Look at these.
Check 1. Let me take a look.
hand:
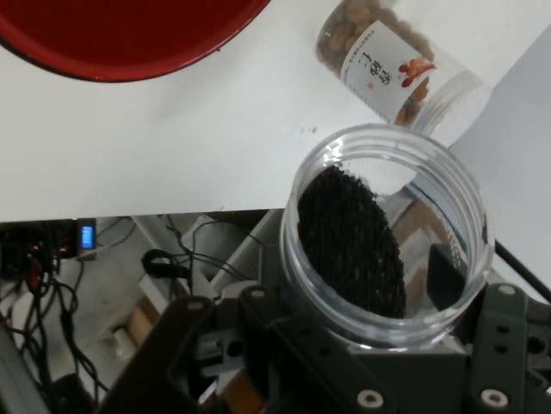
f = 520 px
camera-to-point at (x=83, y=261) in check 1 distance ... 54.3 in
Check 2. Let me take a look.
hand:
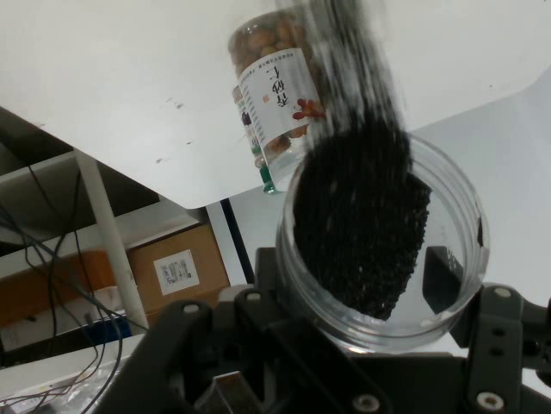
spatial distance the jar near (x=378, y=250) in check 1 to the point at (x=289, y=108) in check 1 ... 10.8 in
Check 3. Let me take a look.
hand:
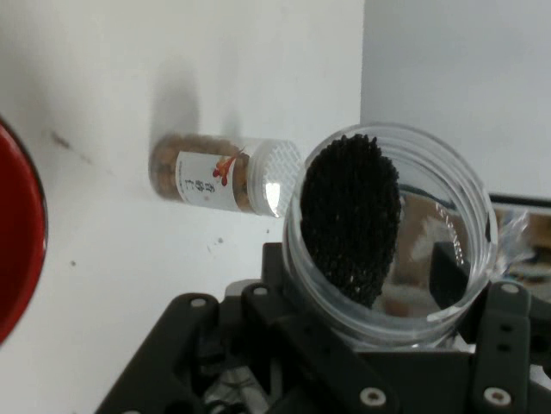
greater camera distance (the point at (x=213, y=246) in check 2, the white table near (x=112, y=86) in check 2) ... the point at (x=213, y=246) in check 2
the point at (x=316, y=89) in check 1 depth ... 17.7 in
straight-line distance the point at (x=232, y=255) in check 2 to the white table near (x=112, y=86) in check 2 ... 33.5 in
